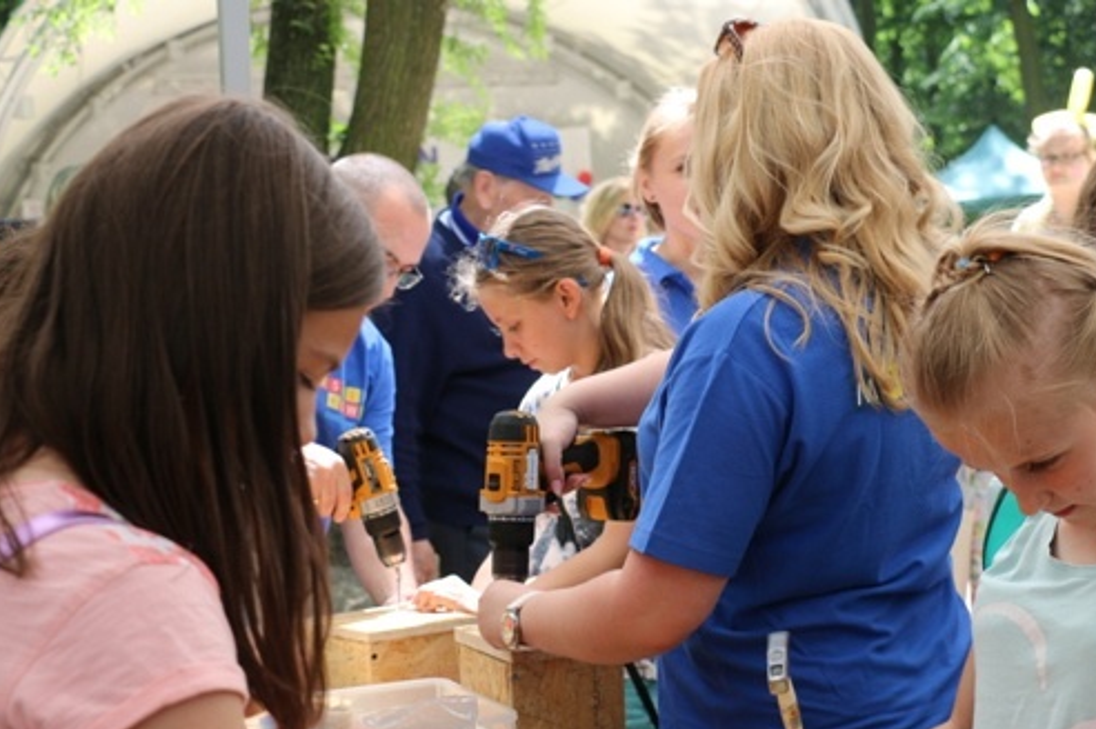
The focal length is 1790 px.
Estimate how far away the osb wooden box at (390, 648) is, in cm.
350.8
